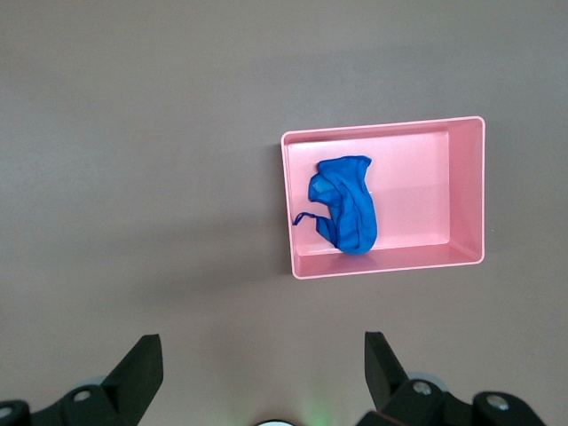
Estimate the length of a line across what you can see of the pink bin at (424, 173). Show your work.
True size ~ 33.7 cm
Opposite edges: (288, 205), (482, 190)
Size in pixels = sqrt((482 - 288)**2 + (205 - 190)**2) = 195 px
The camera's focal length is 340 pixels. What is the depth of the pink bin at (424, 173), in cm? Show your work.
Distance from the camera = focal length * true size / size in pixels = 340 * 33.7 / 195 = 58.8 cm
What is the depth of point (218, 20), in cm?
60.0
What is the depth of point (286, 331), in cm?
69.3
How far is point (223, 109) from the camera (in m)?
0.624
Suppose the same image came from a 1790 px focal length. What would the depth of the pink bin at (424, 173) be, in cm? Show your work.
Distance from the camera = focal length * true size / size in pixels = 1790 * 33.7 / 195 = 309.3 cm
